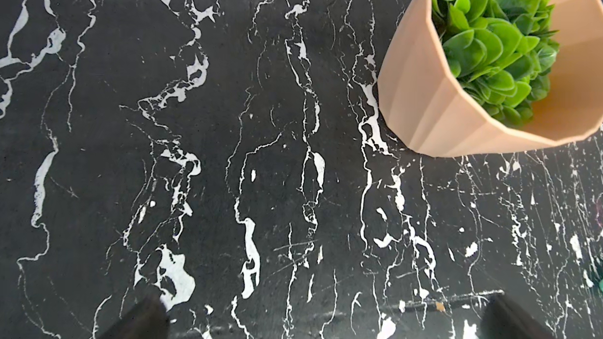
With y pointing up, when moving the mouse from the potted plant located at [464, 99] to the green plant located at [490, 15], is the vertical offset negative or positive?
positive
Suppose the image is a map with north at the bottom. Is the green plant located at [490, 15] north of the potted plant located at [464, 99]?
no
